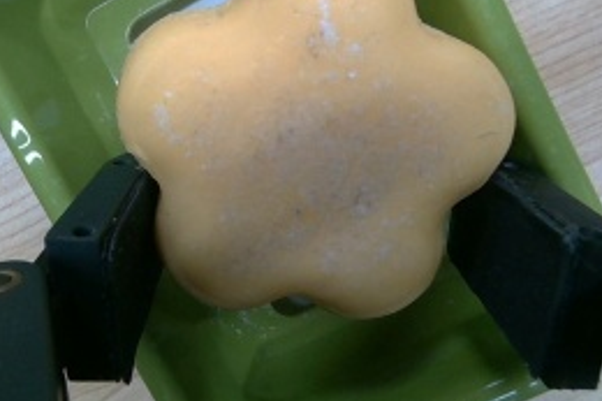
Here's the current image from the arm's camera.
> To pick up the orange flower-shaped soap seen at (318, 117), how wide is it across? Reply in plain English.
Around 2.1 in across.
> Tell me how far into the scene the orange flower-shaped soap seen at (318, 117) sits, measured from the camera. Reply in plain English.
That's 2.8 in.
